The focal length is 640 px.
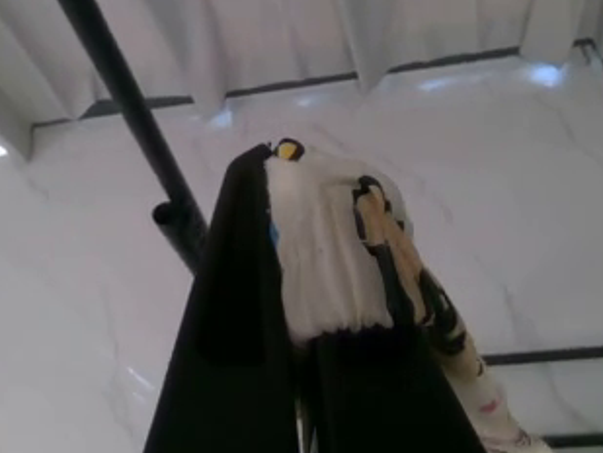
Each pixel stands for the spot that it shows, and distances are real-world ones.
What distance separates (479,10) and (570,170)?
0.402m

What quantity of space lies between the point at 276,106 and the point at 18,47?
63.6 cm

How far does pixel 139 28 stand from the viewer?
1.372 meters

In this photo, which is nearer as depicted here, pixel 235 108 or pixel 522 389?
pixel 522 389

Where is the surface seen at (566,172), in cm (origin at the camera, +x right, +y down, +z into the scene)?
(53.9, -11.3, 136.7)

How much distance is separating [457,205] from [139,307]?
0.706m

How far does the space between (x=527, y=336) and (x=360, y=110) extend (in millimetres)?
622

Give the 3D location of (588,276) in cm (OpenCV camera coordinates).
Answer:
(52.8, 9.0, 125.9)

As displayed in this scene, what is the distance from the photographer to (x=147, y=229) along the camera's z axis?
1.441m

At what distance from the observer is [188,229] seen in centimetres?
59.8

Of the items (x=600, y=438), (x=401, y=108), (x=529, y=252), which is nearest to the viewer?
(x=600, y=438)

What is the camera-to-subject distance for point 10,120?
155.7cm

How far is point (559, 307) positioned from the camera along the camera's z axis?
4.061 feet

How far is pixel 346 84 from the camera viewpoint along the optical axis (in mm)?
1555

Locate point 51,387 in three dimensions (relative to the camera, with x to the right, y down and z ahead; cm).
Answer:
(-52.2, 33.8, 129.6)

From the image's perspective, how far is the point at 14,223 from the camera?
151.1 cm

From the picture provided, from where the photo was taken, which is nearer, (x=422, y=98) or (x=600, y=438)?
(x=600, y=438)

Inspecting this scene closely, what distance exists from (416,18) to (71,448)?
1.173 m

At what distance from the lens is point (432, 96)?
150.5 centimetres

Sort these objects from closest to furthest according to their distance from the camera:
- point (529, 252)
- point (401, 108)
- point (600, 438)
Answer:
1. point (600, 438)
2. point (529, 252)
3. point (401, 108)

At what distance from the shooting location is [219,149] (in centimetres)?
152.7

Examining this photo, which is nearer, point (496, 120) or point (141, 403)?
point (141, 403)

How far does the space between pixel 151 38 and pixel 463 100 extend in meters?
0.729
